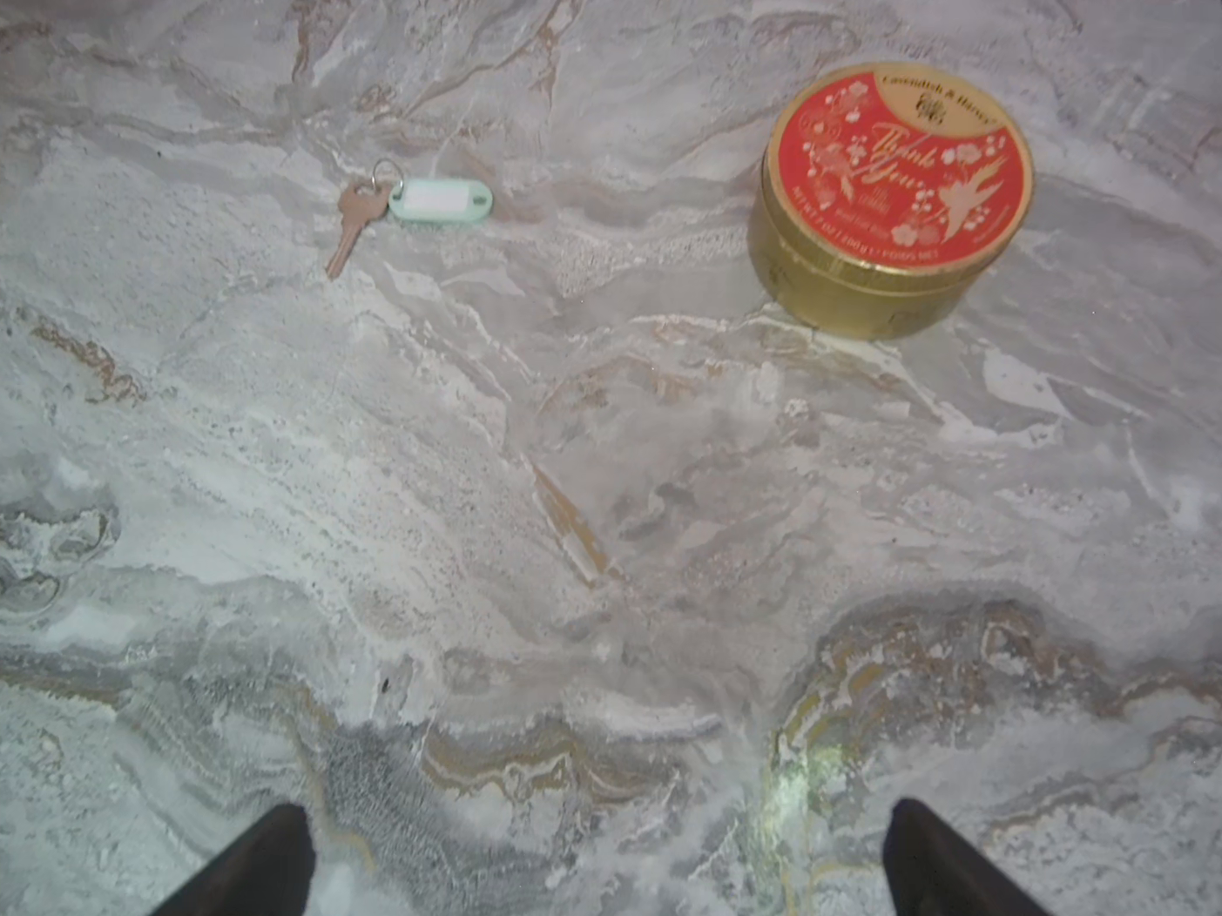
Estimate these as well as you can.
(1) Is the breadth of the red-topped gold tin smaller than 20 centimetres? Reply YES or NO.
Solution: YES
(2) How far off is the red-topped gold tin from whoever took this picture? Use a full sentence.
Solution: Along the camera's viewing axis, the red-topped gold tin is 22.3 centimetres out.
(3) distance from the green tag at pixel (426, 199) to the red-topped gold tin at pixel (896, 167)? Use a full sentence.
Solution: The red-topped gold tin at pixel (896, 167) lies at a distance from the green tag at pixel (426, 199) of about 20.1 centimetres.
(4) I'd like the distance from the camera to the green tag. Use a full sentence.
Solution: Along the camera's viewing axis, the green tag is 27.5 centimetres out.
